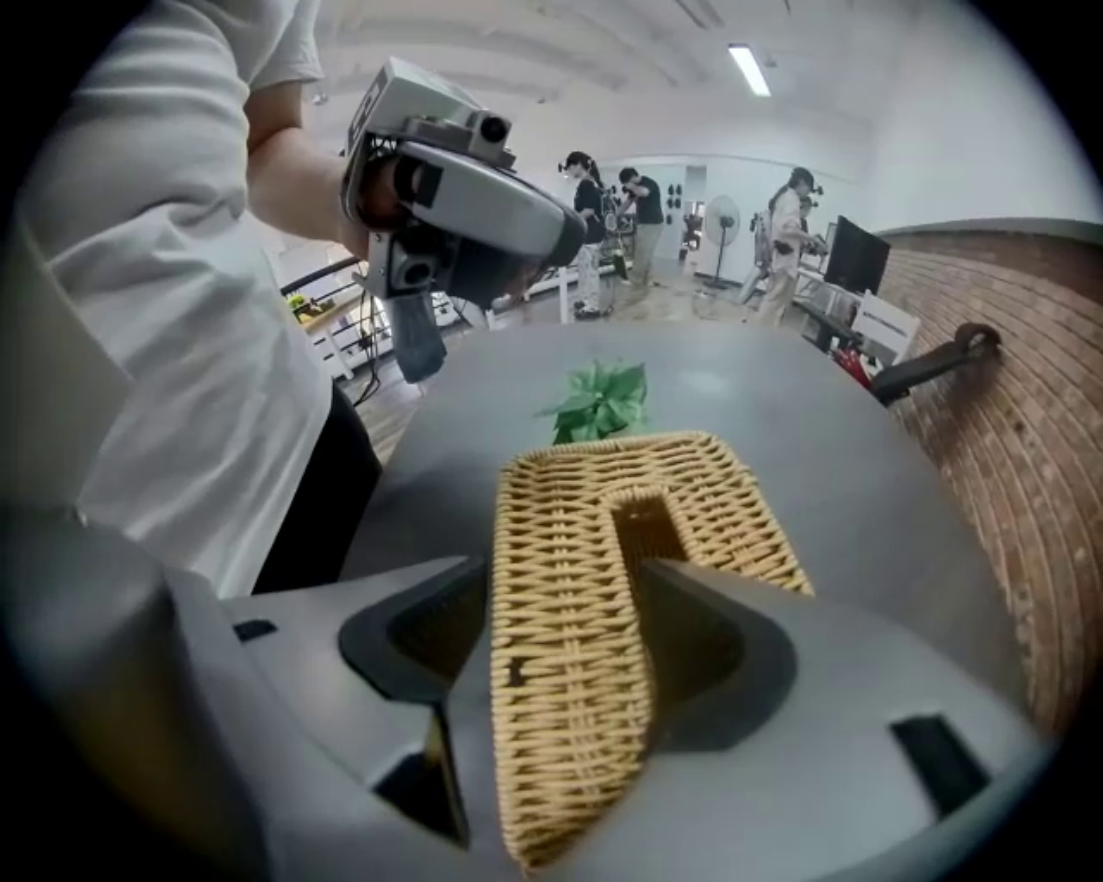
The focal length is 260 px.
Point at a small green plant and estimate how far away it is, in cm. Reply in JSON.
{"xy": [600, 398], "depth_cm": 20.8}
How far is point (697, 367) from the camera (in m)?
0.37
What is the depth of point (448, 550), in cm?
19.6
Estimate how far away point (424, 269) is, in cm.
15.2
